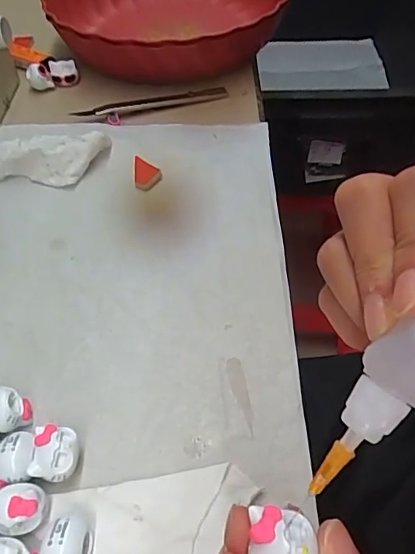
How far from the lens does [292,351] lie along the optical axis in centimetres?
28.6

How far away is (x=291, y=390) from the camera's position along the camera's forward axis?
0.27m

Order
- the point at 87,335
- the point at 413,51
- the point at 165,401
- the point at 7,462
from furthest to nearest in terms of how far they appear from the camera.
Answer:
1. the point at 413,51
2. the point at 87,335
3. the point at 165,401
4. the point at 7,462

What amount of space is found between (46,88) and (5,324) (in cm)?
27.7

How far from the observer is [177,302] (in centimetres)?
31.5

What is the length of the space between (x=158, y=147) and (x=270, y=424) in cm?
25.6

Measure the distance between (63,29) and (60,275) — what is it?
0.26 m

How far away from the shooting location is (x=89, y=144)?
40.1cm

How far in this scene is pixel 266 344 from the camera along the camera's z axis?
0.29 meters

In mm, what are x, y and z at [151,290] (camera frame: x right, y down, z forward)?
(-36, 9, 322)

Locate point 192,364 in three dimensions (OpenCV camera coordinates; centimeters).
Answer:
(-0.8, 5.1, 28.7)

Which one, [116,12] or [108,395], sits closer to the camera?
[108,395]

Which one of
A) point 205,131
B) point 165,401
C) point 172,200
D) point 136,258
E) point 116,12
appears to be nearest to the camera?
point 165,401

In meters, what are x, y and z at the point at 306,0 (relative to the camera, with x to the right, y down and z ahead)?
(0.180, -0.497, 0.907)

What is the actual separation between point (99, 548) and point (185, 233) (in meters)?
0.20

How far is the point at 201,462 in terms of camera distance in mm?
250

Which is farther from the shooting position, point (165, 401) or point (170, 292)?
point (170, 292)

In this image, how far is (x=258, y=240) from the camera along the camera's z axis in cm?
34.4

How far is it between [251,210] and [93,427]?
18.7 cm

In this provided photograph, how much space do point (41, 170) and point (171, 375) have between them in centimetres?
20.8

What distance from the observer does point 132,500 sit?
0.24m

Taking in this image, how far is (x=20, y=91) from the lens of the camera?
1.626ft

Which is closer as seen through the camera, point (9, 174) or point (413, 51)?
point (9, 174)
